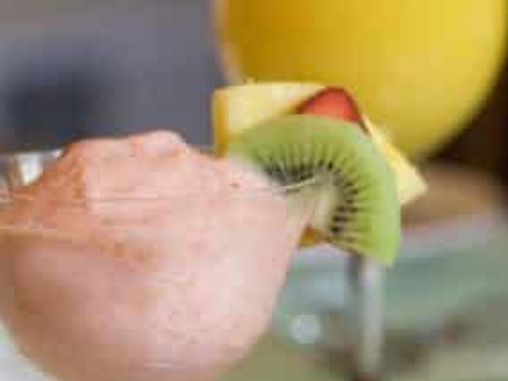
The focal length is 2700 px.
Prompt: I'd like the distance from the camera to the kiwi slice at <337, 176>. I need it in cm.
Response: 82.0 cm.

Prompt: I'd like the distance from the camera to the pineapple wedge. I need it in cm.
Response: 84.1 cm.

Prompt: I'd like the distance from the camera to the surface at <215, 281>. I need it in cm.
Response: 81.2 cm.

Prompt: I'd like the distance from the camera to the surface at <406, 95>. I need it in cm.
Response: 108.0 cm.

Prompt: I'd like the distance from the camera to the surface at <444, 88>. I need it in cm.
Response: 109.5 cm.

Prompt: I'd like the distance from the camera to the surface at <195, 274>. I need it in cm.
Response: 80.6 cm.

